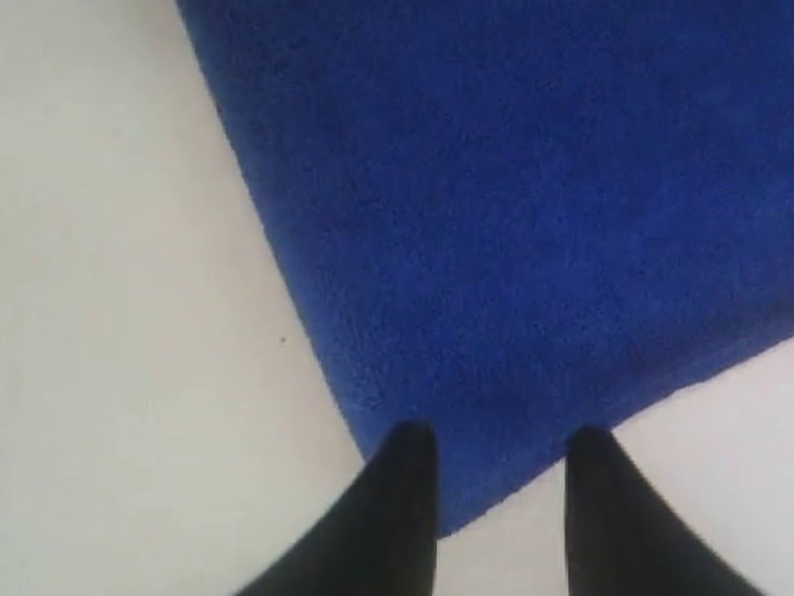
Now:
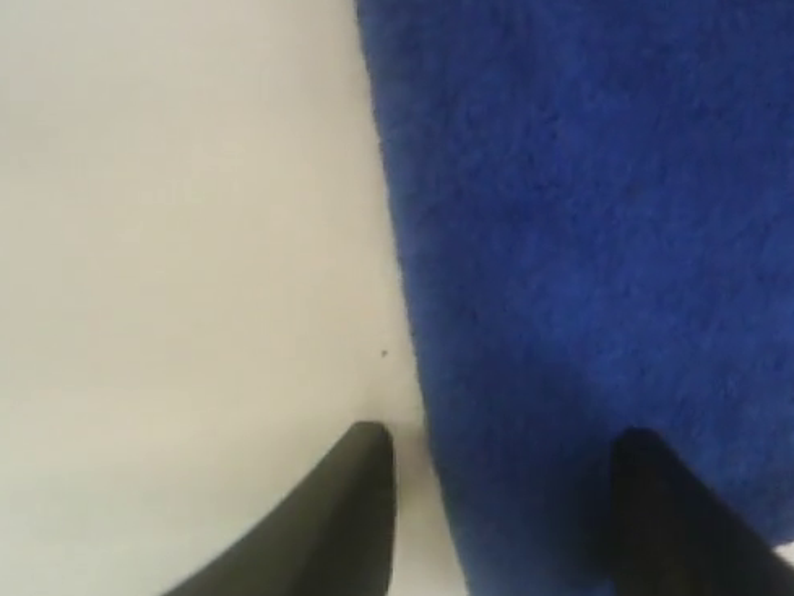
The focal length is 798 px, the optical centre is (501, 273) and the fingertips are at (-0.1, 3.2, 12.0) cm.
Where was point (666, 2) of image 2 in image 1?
[427, 75]
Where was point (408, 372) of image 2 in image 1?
[304, 347]
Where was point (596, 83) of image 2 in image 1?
[391, 133]
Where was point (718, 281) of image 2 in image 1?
[509, 253]
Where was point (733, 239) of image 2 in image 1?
[512, 222]
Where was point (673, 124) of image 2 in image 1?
[451, 152]
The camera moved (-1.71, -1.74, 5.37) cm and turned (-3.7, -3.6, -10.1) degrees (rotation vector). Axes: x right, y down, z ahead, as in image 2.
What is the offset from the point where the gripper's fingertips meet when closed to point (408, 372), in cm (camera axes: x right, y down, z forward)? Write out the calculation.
Same point in image 1: (304, 347)
Lens distortion: small
Without the rotation = (304, 347) rotated by (3.7, 3.6, 10.1) degrees = (351, 264)
Disparity in y = 264 - 372 = -108 px
Pixels from centre = 264 - 273 = -9 px
Depth = (focal length × move down - pixels from centre × move ahead) / disparity = (798 × (-1.74) - (-9) × 5.37) / (-108) = (-1388.52 - (-48.33)) / (-108) = -1340.19 / (-108) = 12.4 cm
Right of the camera = (x - centre x) × depth / focal length = (408 - 501) × 12.4 / 798 = -1.4 cm
Down from the camera = (y - centre y) × depth / focal length = (372 - 273) × 12.4 / 798 = 1.5 cm
Offset = (right, down, depth) - fingertips = (-1.4, 1.5, 12.4) - (-0.1, 3.2, 12.0) = (-1.3, -1.7, 0.4) cm
If I closed now, would that point be between the fingertips? maybe
